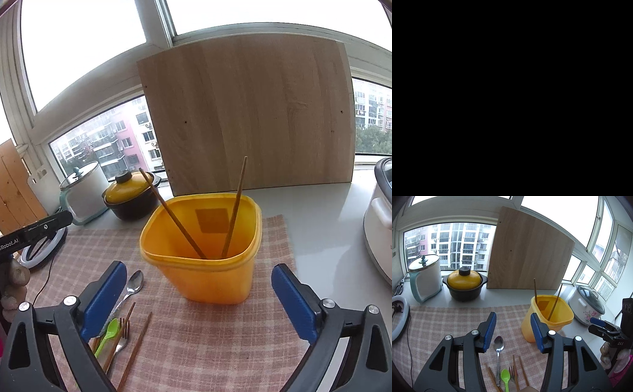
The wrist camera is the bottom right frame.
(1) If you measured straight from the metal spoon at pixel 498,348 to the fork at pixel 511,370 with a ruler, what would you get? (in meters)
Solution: 0.084
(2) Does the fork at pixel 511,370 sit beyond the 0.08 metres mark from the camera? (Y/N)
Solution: Y
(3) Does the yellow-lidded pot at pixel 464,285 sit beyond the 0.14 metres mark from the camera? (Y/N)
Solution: Y
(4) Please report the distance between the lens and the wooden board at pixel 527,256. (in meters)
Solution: 0.450
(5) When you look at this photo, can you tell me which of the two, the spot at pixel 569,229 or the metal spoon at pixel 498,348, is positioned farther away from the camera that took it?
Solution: spot at pixel 569,229
